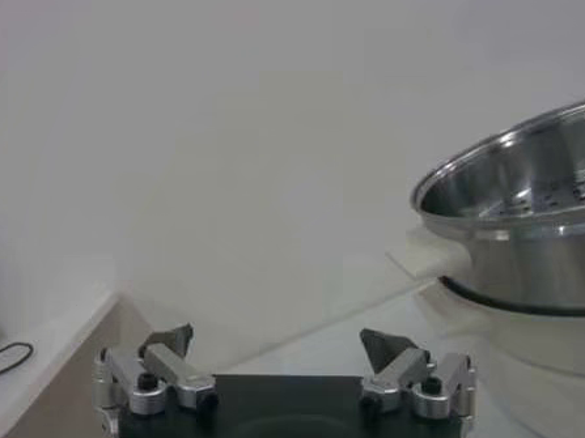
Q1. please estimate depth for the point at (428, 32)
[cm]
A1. It's 64.3cm away.

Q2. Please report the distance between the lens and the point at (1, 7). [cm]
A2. About 59.9cm from the camera.

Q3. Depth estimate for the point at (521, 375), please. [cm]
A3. Estimated at 36.2cm.

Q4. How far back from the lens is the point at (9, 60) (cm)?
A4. 61.5cm or so.

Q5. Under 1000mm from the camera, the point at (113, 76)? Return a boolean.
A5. true

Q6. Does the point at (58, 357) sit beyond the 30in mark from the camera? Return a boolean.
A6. false

